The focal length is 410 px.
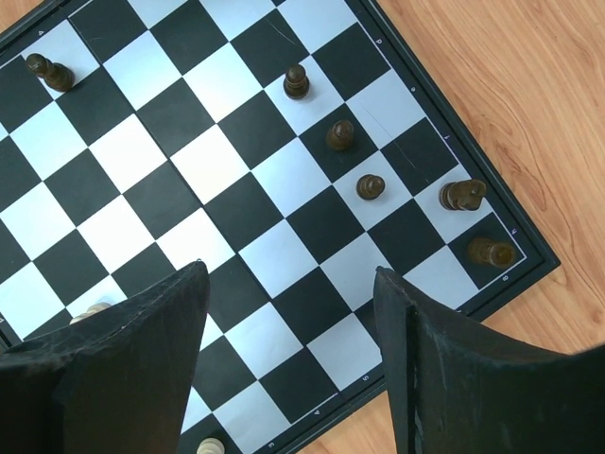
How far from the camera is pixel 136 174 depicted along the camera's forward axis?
249 millimetres

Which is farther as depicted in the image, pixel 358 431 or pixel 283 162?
pixel 358 431

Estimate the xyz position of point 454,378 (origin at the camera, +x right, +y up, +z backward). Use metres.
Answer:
(0.025, -0.025, -0.067)

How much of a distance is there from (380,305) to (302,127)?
145 millimetres

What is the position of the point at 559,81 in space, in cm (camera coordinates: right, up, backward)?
(17.0, 9.6, -26.4)

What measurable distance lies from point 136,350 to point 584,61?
1.029ft

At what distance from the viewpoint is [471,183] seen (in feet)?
0.693

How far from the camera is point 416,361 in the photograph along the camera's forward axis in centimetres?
9.1

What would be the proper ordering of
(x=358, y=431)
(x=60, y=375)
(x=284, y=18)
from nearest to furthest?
(x=60, y=375) < (x=284, y=18) < (x=358, y=431)

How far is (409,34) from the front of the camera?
26.4 cm

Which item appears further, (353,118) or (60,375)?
(353,118)

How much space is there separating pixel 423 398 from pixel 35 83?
28.0 centimetres

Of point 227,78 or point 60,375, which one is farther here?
point 227,78

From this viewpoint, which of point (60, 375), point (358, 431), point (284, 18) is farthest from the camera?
point (358, 431)

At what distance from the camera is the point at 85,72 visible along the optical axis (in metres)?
0.248

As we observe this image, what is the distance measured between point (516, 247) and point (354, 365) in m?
0.124

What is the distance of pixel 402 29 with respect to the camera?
26.4 cm

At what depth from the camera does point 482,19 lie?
10.36 inches

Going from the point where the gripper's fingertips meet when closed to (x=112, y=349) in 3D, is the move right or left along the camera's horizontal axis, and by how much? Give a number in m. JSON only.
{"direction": "left", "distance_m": 0.032}

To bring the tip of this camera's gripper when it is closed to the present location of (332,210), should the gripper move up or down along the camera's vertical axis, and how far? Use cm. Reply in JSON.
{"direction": "up", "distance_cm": 2.7}

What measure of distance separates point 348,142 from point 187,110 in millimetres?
100

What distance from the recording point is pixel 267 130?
0.247 m

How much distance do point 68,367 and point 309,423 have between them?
0.218 m

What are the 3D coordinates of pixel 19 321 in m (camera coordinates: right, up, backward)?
(-0.177, -0.059, -0.254)

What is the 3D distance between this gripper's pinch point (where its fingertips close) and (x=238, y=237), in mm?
106

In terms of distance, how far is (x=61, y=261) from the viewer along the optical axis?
9.90 inches

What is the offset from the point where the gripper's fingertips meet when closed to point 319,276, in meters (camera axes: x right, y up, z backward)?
(0.015, -0.013, -0.100)
